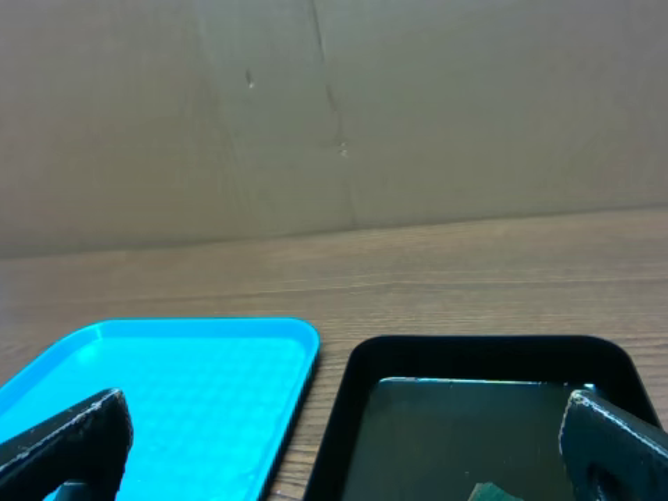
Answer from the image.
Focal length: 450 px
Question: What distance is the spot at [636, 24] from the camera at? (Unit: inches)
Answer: 18.2 in

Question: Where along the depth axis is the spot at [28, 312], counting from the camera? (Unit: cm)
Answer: 61.8 cm

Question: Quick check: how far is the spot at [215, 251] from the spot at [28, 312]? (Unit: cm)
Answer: 25.9 cm

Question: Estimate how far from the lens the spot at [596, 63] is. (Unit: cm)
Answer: 48.9 cm

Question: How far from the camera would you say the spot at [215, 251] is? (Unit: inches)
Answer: 27.0 in

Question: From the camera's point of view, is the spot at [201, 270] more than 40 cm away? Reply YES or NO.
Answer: YES

